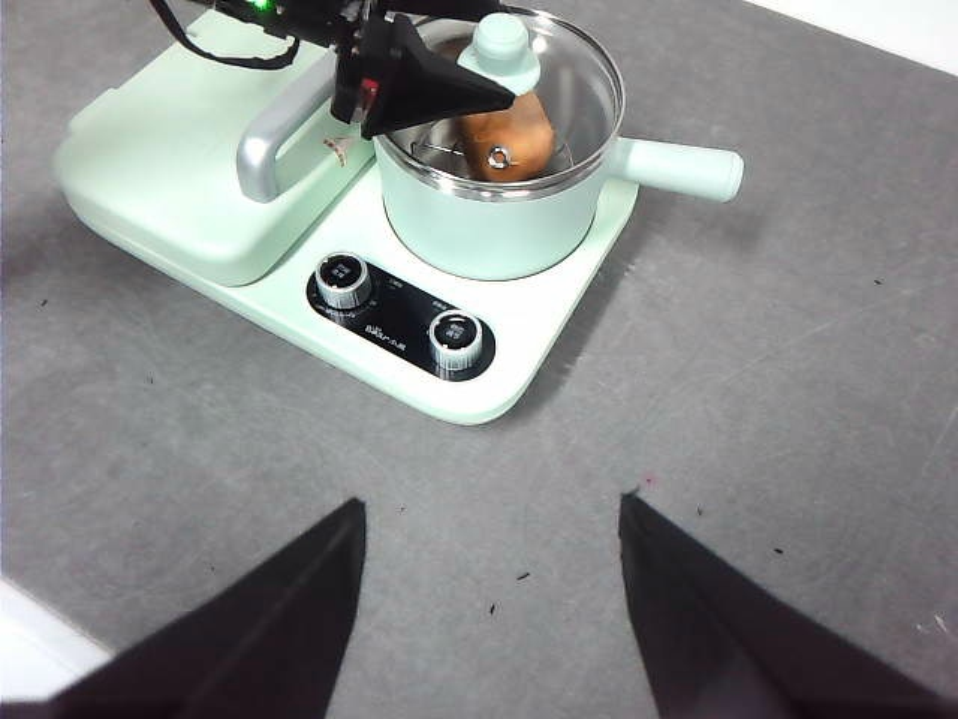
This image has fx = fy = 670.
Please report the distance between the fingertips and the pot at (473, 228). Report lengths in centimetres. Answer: 30.3
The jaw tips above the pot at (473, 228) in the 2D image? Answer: no
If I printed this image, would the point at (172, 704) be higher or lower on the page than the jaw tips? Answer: lower
